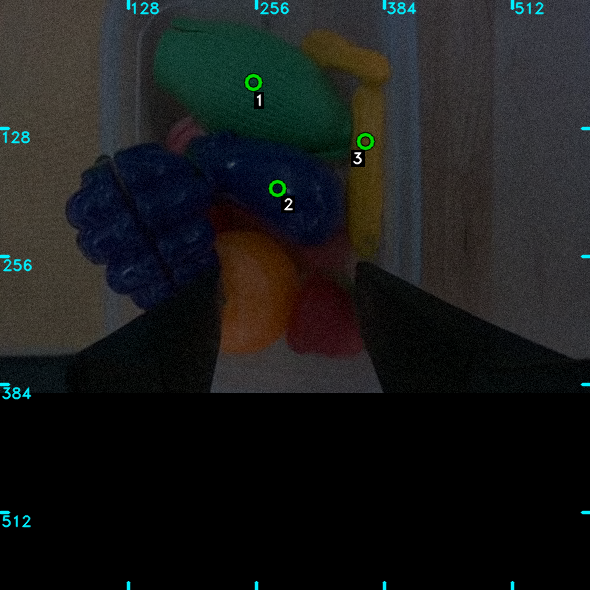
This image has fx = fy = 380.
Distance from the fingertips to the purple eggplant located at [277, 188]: 39 millimetres.
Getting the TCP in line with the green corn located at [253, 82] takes 9 millimetres left and 53 millimetres up.
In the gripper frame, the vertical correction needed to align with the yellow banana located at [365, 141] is 33 millimetres up.
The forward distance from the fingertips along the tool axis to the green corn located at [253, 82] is 59 millimetres.
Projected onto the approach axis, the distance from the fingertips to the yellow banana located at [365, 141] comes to 45 millimetres.
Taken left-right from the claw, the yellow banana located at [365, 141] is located 32 millimetres right.
